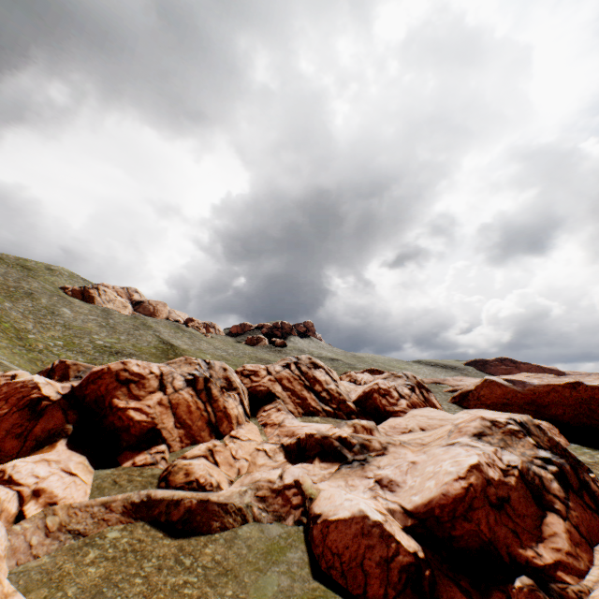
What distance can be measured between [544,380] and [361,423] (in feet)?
140

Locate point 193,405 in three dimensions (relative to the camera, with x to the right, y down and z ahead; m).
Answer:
(-9.38, 9.38, 26.45)

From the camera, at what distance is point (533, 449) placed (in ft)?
61.0

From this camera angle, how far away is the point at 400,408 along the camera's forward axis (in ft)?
127

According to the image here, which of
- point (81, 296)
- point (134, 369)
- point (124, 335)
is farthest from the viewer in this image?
point (81, 296)

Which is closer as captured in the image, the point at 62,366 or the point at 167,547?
the point at 167,547

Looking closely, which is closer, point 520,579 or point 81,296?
point 520,579

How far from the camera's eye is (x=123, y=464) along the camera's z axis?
2062cm

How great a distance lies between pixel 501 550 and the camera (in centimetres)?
1359

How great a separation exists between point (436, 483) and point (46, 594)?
1751 centimetres

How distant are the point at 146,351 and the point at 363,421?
41.1m

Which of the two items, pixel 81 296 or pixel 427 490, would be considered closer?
pixel 427 490

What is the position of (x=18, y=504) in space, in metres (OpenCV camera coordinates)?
(-14.13, 10.32, 15.05)

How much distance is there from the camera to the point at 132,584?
1219cm

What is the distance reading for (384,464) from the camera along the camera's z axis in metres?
21.5

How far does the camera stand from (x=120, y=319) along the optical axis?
227ft

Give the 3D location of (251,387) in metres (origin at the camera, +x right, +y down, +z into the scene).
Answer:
(-6.04, 10.97, 37.53)

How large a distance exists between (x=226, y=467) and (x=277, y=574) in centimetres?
895

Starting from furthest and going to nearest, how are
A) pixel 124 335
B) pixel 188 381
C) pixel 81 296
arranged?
pixel 81 296 → pixel 124 335 → pixel 188 381

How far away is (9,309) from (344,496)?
6037cm

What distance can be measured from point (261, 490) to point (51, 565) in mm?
9980

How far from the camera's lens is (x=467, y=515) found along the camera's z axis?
14.1 metres

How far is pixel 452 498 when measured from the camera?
1444cm
